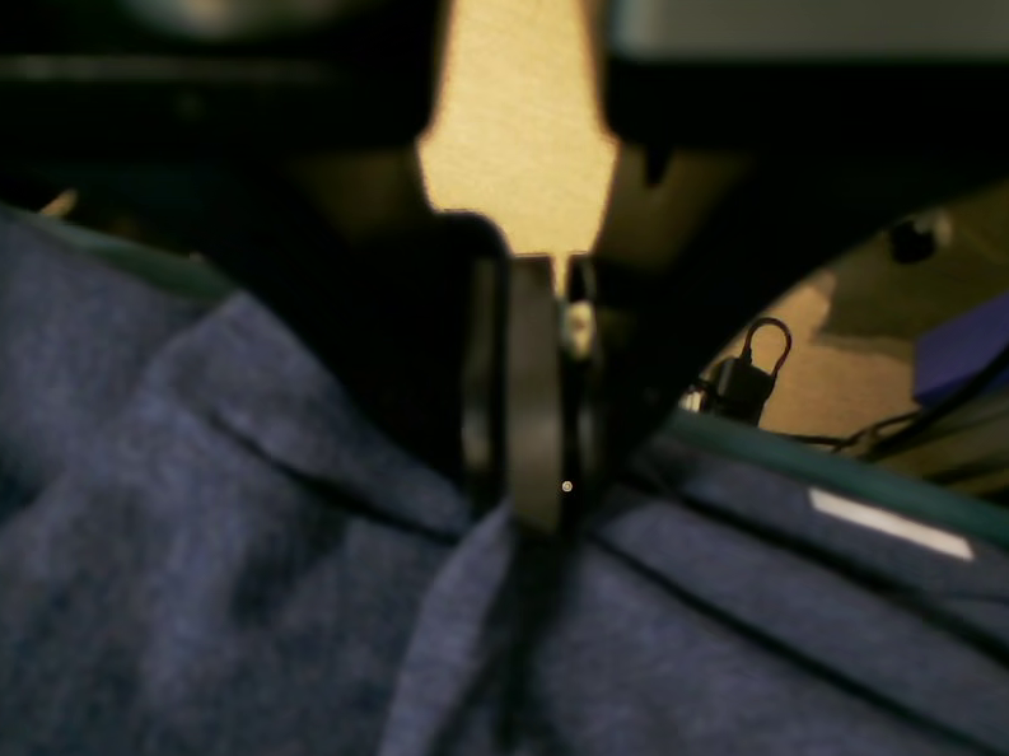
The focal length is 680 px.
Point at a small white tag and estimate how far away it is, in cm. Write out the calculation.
Pixel: (888, 523)
Opposite edges: (808, 496), (972, 552)
Apparent size = √((972 − 808)² + (552 − 496)²) = 173 px
Actual size ≈ 3.6 cm
Depth = focal length × actual size ÷ apparent size = 680 × 3.6 ÷ 173 = 14.2 cm
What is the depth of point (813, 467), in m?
0.152
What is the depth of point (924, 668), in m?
0.120
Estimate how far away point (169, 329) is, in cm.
11.1
